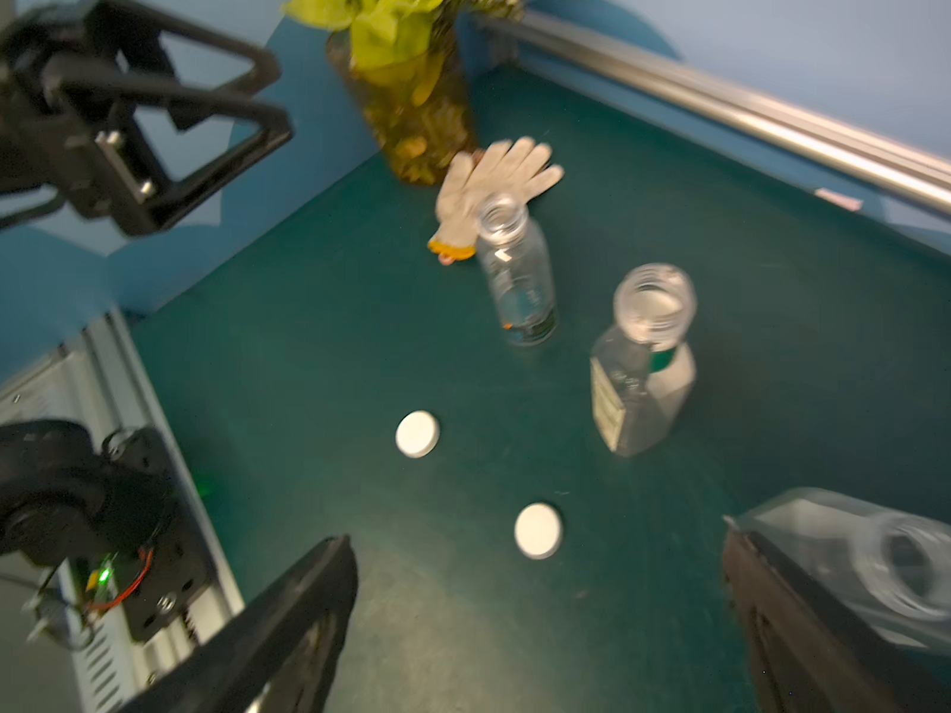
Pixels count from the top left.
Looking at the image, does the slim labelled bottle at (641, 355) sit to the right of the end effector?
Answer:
Yes.
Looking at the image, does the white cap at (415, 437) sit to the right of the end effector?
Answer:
No.
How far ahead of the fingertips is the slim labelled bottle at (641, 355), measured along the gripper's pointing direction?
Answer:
0.160 m.
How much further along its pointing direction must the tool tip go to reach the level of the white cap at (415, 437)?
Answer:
0.259 m.
